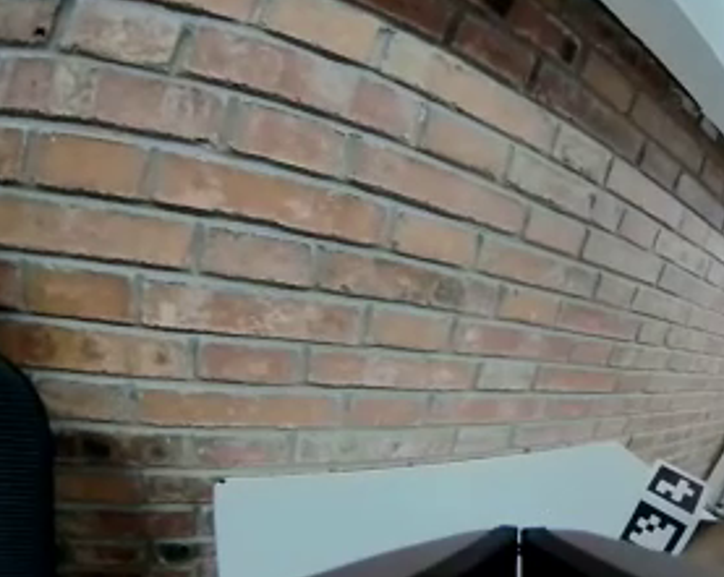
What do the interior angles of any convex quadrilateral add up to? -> The interior angles of a convex quadrilateral add up to 360 degrees.
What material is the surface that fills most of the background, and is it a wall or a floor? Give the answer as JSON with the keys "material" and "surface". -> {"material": "brick", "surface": "wall"}
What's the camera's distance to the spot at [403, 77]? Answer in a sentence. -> Seen from the camera, the spot at [403, 77] lies at a depth of 404 millimetres.
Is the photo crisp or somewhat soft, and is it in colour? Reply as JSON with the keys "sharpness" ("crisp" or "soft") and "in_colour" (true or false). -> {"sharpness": "soft", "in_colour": true}
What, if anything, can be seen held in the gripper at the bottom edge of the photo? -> Nothing can be seen held in the gripper.
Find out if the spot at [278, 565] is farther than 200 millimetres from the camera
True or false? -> True
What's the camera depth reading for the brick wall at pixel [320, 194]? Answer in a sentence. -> From the lens, the brick wall at pixel [320, 194] is about 423 millimetres away.
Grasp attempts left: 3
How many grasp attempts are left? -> 3 grasp attempts
